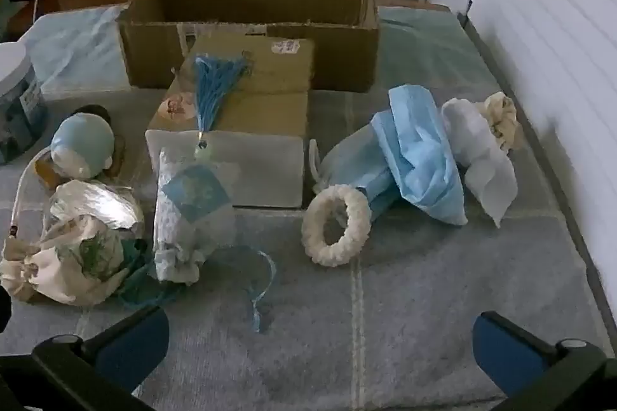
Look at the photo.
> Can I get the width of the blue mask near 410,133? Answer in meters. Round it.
0.04 m
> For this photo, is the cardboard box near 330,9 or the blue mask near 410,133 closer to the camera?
The blue mask
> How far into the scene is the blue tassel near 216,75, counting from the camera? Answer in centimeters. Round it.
29 cm
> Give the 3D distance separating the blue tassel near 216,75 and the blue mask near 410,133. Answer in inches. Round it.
5 in
